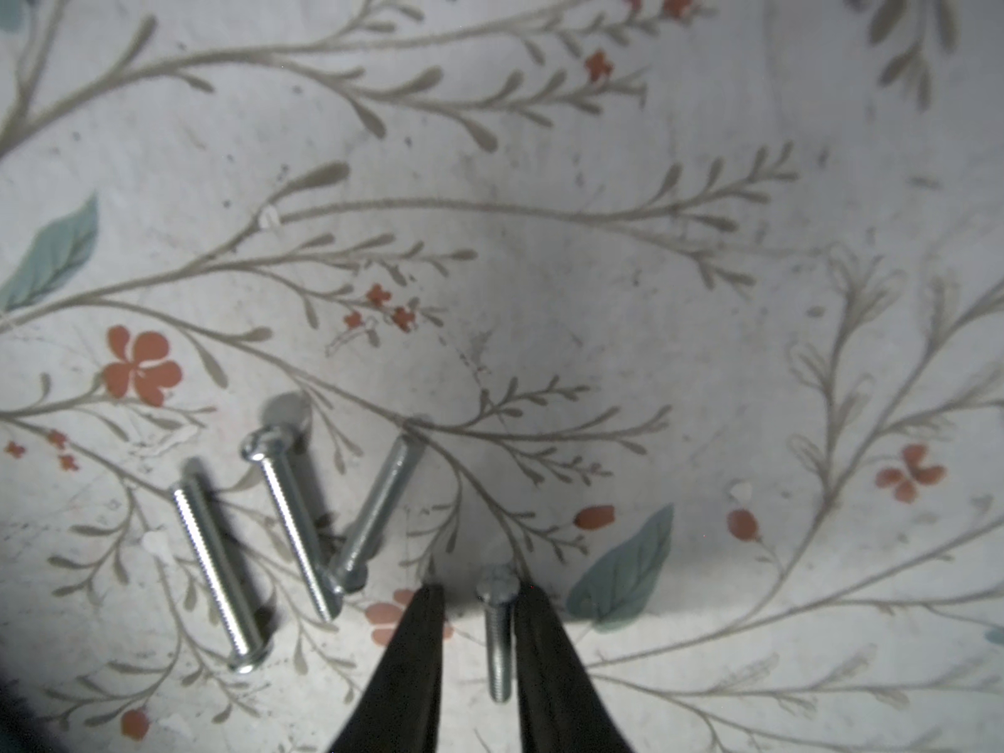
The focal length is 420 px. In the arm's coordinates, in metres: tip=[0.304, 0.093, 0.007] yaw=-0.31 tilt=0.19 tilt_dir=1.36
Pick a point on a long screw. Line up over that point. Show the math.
Long screw: pixel (498, 587)
Spot straight below the gripper: (488, 611)
Gap right in the image ≈ 0.002 m
Gap up in the image ≈ 0.006 m
Image right, in the arm's axes = (cos(yaw), sin(yaw)) = (cos(-0.31), sin(-0.31)) = (0.952, -0.305)
Image up, in the arm's axes = (-sin(yaw), cos(yaw)) = (0.305, 0.952)
Move = gap right · image right + gap up · image up = 0.002 · (0.952, -0.305) + 0.006 · (0.305, 0.952) = (0.004, 0.005) m
Goal = tip + move = (0.304, 0.093) + (0.004, 0.005) = (0.308, 0.098) m
Length of the move = √(0.004² + 0.005²) = 0.006 m
Already lined up (within 0.02 m)? 0.006 < 0.02, so yes
